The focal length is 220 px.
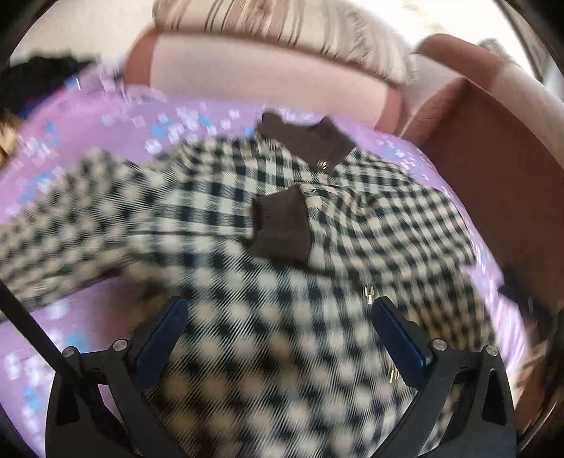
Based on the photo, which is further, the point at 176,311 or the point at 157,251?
the point at 157,251

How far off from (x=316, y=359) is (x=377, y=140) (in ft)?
1.681

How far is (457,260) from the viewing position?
22.6 cm

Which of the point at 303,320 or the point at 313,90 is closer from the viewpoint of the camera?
the point at 303,320

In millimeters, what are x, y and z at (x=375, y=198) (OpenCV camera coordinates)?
(134, -54, 285)

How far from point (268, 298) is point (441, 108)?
824 mm

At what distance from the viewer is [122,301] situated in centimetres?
13.1

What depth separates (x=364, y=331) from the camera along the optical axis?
16.5cm

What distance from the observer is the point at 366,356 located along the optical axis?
0.496 feet

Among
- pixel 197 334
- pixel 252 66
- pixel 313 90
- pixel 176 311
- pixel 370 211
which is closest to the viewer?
pixel 176 311

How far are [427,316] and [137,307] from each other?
284 mm

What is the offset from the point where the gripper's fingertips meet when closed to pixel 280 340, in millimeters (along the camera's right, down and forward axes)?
(0, 42, 15)

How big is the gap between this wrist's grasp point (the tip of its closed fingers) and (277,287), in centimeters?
4.1

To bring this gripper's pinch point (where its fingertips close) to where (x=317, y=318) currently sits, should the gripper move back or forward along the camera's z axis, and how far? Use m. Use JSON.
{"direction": "forward", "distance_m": 0.036}

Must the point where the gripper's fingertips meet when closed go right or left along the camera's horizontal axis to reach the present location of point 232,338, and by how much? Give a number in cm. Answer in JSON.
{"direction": "left", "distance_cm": 3.4}

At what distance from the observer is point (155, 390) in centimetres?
9.7

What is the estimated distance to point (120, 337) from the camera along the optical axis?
114mm

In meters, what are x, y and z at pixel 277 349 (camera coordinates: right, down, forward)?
(-0.002, 0.082, 0.141)

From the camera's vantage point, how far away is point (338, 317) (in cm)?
17.0

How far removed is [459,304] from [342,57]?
1.899 ft

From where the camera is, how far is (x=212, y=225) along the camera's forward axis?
18.1 centimetres

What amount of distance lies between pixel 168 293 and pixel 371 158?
0.352 m

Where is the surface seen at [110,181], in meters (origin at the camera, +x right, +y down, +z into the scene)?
(-0.159, -0.051, 0.152)

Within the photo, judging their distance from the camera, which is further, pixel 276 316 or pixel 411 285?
pixel 411 285

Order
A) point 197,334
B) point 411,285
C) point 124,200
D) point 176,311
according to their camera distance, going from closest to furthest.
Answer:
point 176,311 < point 197,334 < point 124,200 < point 411,285

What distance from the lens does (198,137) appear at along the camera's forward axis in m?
0.270

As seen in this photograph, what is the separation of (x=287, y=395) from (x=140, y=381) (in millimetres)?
105
